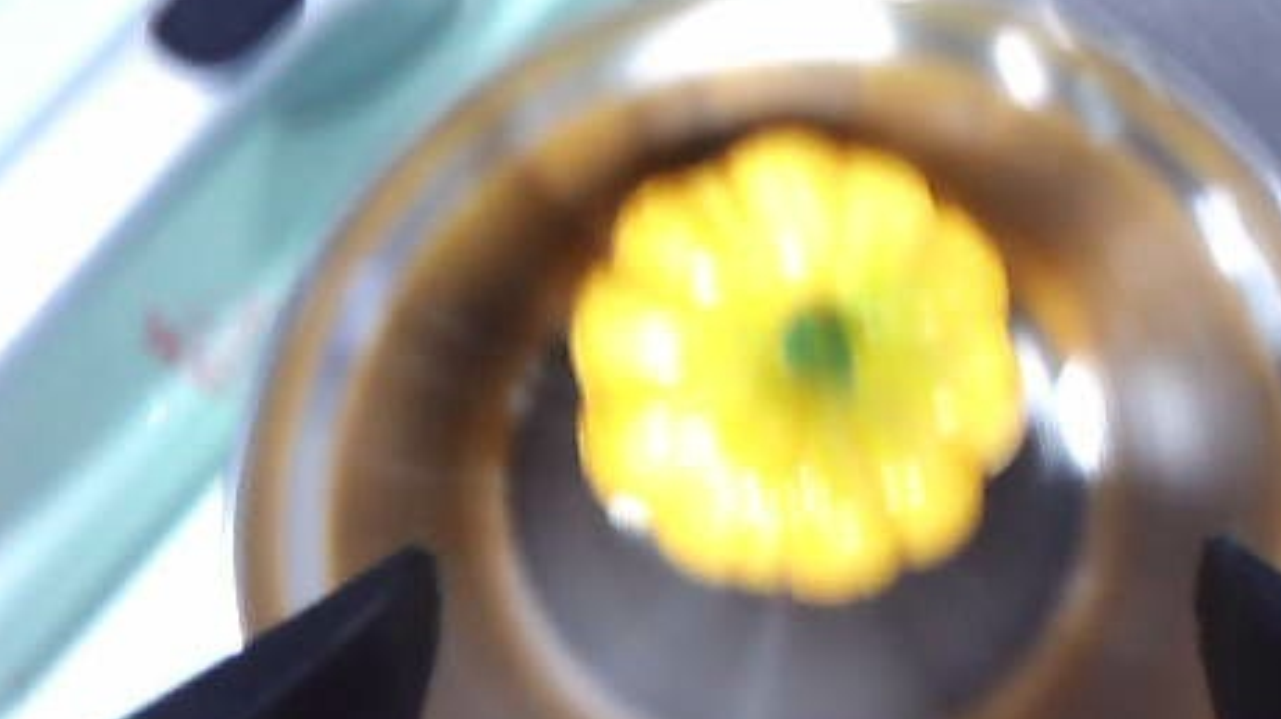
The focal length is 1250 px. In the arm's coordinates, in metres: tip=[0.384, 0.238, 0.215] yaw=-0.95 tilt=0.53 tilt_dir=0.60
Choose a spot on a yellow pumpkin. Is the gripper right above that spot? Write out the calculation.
Yellow pumpkin: pixel (801, 356)
Spot straight below the gripper: (809, 545)
Error right in the image ≈ -0.002 m
Error up in the image ≈ 0.030 m
Image right, in the arm's axes = (cos(yaw), sin(yaw)) = (cos(-0.95), sin(-0.95)) = (0.582, -0.813)
Image up, in the arm's axes = (-sin(yaw), cos(yaw)) = (0.813, 0.582)
Move = error right × image right + error up × image up = -0.002 × (0.582, -0.813) + 0.030 × (0.813, 0.582) = (0.023, 0.019) m
New position = tip + move = (0.384, 0.238) + (0.023, 0.019) = (0.407, 0.257) m
Distance to move = √(0.023² + 0.019²) = 0.030 m
Lined up (within 0.02 m)? 0.030 ≥ 0.02, so no
